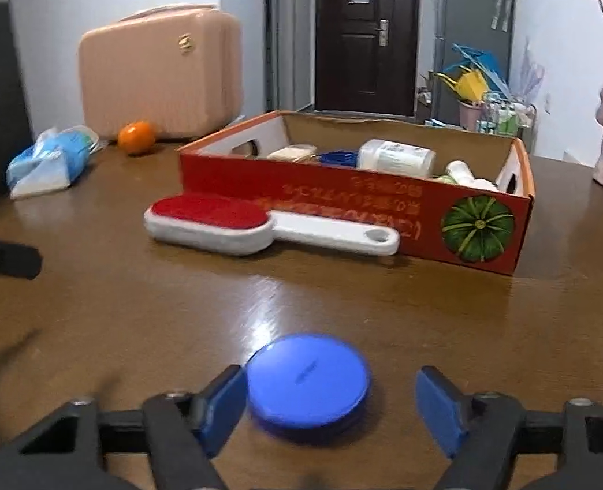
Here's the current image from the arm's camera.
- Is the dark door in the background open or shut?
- The dark door is shut.
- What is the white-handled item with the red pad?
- A lint brush
- Can you tell me which is farther away, the spot seen at (309, 391) or the red cardboard box seen at (355, 214)?
- the red cardboard box
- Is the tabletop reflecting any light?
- Yes, there is a bright glare on the shiny brown surface.
